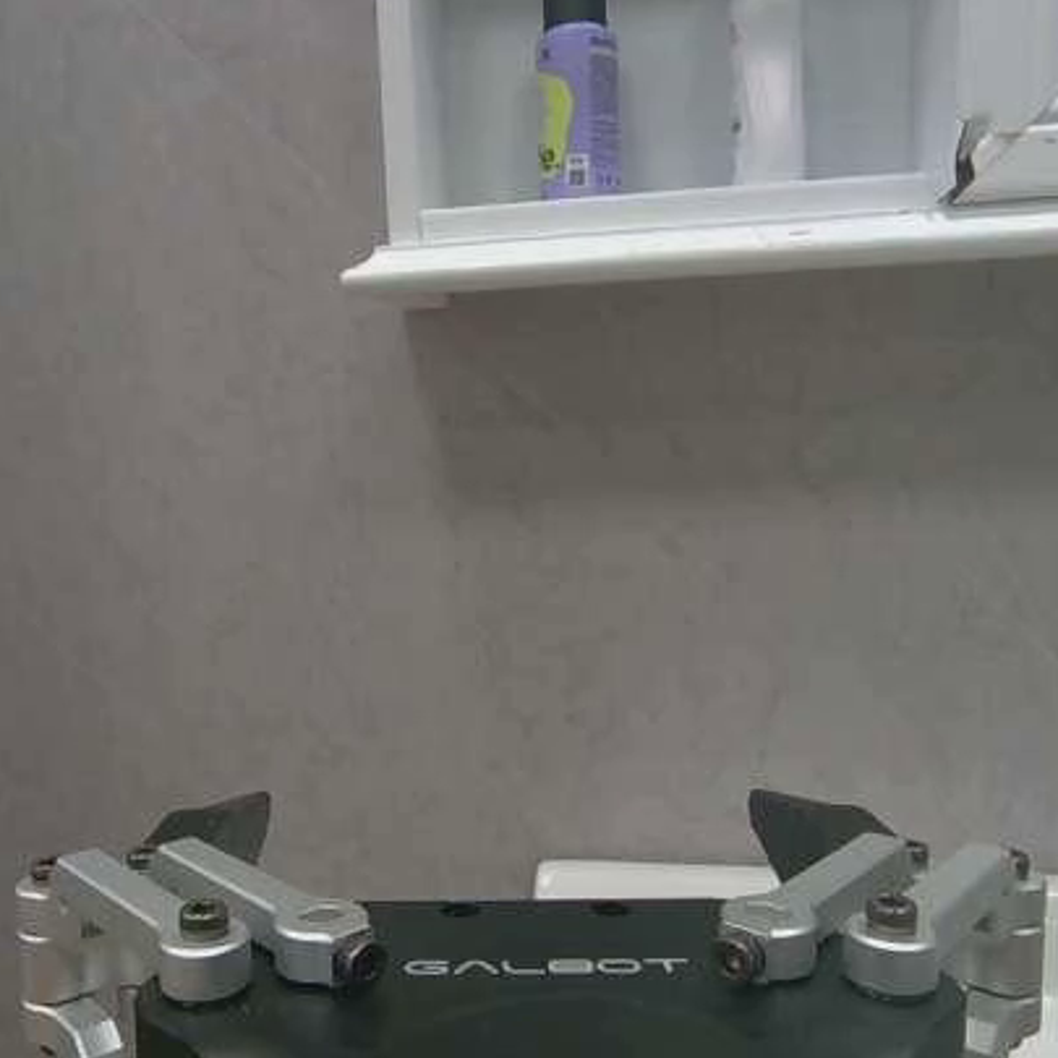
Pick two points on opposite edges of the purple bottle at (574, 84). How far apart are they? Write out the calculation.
Actual span ≈ 4.1 cm
Opposite edges: (542, 84), (617, 84)
Span in pixels = 617 − 542 = 75 px
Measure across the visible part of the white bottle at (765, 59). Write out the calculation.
Actual span ≈ 3.4 cm
Opposite edges: (733, 60), (801, 59)
Span in pixels = √((801 − 733)² + (60 − 59)²) = 68 px
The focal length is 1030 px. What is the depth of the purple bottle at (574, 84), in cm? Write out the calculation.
Depth = focal length × actual span / span in pixels = 1030 × 4.1 / 75 = 56.3 cm
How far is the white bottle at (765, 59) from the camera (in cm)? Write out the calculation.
Depth = focal length × actual span / span in pixels = 1030 × 3.4 / 68 = 51.5 cm
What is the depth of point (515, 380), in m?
0.646
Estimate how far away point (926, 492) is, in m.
0.613
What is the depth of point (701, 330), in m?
0.620
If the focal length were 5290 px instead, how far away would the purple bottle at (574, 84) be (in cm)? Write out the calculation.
Depth = focal length × actual span / span in pixels = 5290 × 4.1 / 75 = 289.2 cm
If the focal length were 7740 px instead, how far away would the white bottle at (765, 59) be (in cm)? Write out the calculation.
Depth = focal length × actual span / span in pixels = 7740 × 3.4 / 68 = 387.0 cm
